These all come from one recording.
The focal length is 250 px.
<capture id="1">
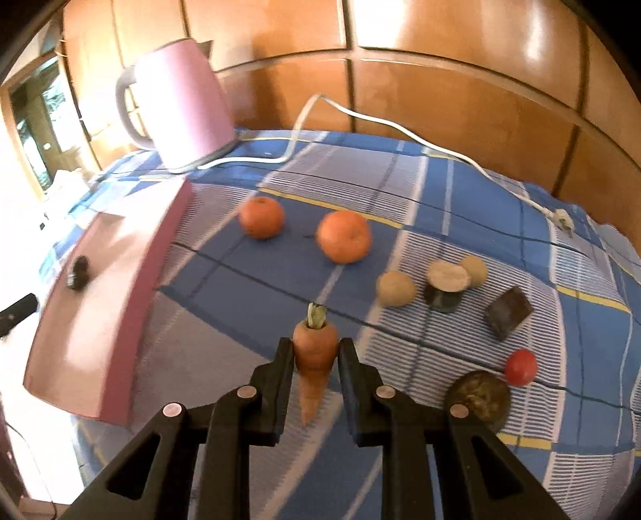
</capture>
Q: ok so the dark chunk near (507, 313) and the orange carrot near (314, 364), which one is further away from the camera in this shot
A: dark chunk
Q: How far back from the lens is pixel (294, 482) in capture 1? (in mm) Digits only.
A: 100
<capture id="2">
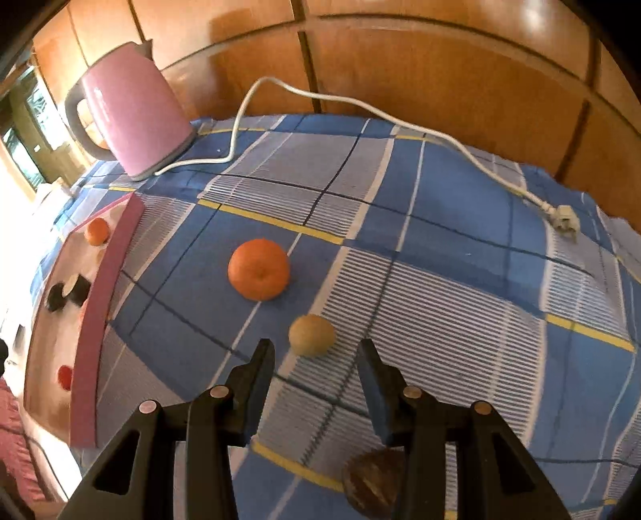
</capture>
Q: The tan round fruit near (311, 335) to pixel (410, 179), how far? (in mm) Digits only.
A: 175
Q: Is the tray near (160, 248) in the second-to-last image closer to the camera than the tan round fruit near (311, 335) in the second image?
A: No.
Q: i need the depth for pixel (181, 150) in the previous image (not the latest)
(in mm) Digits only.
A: 321
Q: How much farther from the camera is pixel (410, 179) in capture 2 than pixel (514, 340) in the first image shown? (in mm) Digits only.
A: 72
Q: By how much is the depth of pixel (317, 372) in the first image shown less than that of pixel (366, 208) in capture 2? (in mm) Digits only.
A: 94
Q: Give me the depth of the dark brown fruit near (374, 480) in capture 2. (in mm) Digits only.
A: 87
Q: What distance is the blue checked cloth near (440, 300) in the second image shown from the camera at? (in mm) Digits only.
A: 153
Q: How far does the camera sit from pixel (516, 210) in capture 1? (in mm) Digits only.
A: 199
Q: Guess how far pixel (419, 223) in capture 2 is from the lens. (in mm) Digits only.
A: 186
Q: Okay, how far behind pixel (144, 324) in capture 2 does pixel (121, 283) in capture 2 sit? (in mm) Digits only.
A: 26
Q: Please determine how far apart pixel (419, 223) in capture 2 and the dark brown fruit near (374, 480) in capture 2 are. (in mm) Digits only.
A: 182
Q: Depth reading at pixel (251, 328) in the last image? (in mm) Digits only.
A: 162
